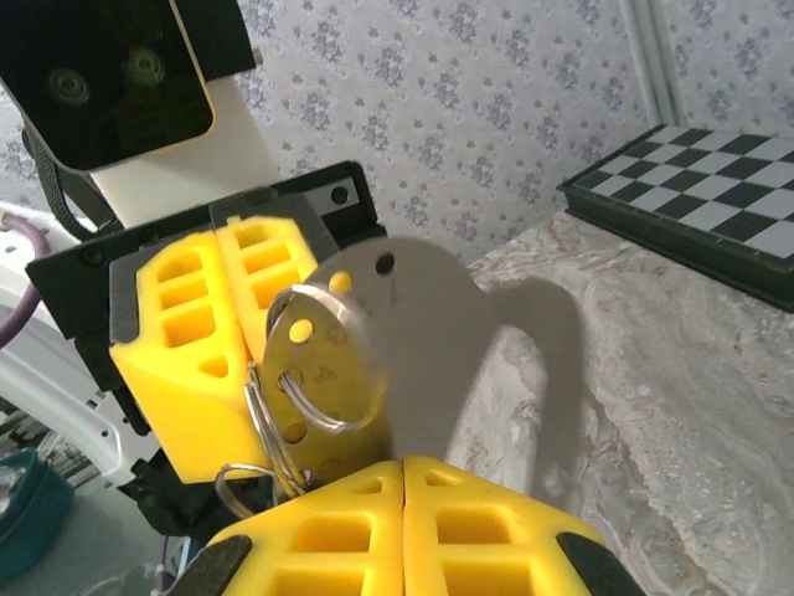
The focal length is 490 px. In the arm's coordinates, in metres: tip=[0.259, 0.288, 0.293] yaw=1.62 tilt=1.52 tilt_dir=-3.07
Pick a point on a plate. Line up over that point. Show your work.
Plate: pixel (410, 337)
Spot straight below the gripper: (404, 482)
Gap right in the picture ~ 0.013 m
Gap up in the picture ~ 0.008 m
Picture right, in the arm's axes = (cos(yaw), sin(yaw)) = (cos(1.62), sin(1.62)) = (-0.049, 0.999)
Picture up, in the arm's axes = (-sin(yaw), cos(yaw)) = (-0.999, -0.049)
Move = gap right * picture right + gap up * picture up = 0.013 * (-0.049, 0.999) + 0.008 * (-0.999, -0.049) = (-0.009, 0.013) m
Target = tip + move = (0.259, 0.288) + (-0.009, 0.013) = (0.250, 0.301) m
Distance to move = sqrt((-0.009)**2 + 0.013**2) = 0.016 m
Already lined up (within 0.02 m)? 0.016 < 0.02, so yes
